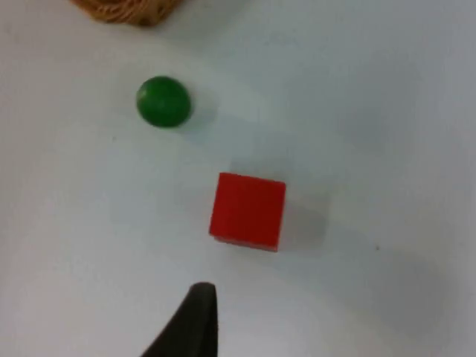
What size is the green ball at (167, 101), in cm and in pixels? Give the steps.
Actual size ~ 4.4 cm
Edge pixels: (136, 101), (190, 101)
Apparent size = 190 - 136 = 54 px
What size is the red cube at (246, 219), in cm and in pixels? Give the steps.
Actual size ~ 4.9 cm
Edge pixels: (242, 245), (253, 177)
Apparent size = sqrt((253 - 242)**2 + (245 - 177)**2) = 69 px
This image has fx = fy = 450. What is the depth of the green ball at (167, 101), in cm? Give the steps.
Depth = focal length * actual size / apparent size = 450 * 4.4 / 54 = 36.7 cm
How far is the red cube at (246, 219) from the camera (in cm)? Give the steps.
Depth = focal length * actual size / apparent size = 450 * 4.9 / 69 = 32.0 cm
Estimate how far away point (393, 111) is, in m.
0.385
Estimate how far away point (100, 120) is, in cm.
40.4
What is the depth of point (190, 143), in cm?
39.2
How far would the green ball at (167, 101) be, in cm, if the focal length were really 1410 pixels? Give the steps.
Depth = focal length * actual size / apparent size = 1410 * 4.4 / 54 = 114.9 cm
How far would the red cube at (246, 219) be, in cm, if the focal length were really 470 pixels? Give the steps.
Depth = focal length * actual size / apparent size = 470 * 4.9 / 69 = 33.4 cm
